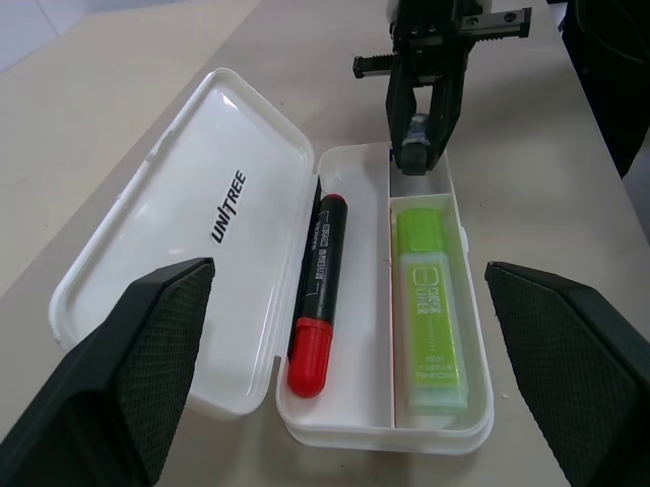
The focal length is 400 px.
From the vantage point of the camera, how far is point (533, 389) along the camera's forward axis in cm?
8.0

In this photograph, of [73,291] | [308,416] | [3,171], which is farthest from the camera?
[3,171]

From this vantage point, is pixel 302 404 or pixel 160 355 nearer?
pixel 160 355

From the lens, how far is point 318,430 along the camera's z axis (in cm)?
16.3

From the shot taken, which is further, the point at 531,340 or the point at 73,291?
the point at 73,291

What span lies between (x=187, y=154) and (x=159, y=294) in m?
0.128

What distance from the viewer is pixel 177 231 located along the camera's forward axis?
167 millimetres

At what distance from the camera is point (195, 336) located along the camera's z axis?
8.7 centimetres

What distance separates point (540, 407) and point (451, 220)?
161 mm

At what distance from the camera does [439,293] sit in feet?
0.668

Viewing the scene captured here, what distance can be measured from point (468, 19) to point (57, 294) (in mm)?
239

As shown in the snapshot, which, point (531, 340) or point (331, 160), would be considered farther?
point (331, 160)

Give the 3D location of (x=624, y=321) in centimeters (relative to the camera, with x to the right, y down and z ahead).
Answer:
(5.0, 1.3, 6.6)

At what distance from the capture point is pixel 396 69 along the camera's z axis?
0.240 meters

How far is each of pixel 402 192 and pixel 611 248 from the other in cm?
12.2

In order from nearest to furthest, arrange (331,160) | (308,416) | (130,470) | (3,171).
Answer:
(130,470) → (308,416) → (331,160) → (3,171)

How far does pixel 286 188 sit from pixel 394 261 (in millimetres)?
80

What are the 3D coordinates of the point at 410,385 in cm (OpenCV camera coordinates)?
(3.8, 6.2, 17.6)

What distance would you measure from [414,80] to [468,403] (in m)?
0.184

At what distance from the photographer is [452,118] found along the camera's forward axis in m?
0.227

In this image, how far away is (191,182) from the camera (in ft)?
0.597

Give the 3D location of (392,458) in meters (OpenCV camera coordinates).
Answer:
(0.028, 0.088, 0.164)

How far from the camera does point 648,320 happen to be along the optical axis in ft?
0.592
